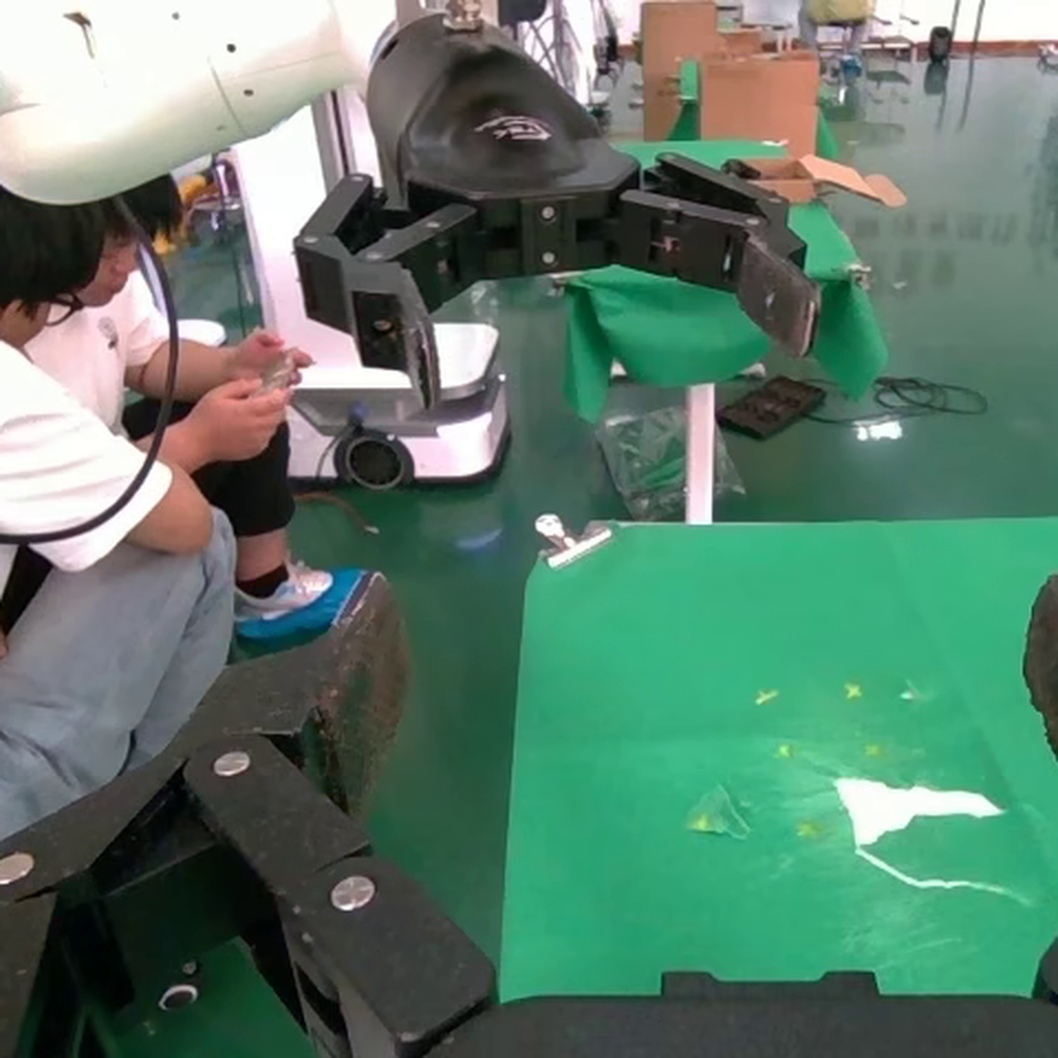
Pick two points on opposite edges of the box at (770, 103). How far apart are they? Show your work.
Real span ≈ 31.3 cm
Opposite edges: (702, 103), (816, 103)
Apparent span = 816 − 702 = 114 px
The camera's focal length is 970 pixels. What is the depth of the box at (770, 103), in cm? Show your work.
Distance = focal length × real span / apparent span = 970 × 31.3 / 114 = 266.3 cm
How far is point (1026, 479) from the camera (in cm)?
220.7
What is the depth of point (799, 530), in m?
0.883
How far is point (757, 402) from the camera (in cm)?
253.0
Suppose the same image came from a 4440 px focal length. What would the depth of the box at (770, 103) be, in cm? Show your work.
Distance = focal length × real span / apparent span = 4440 × 31.3 / 114 = 1219.1 cm
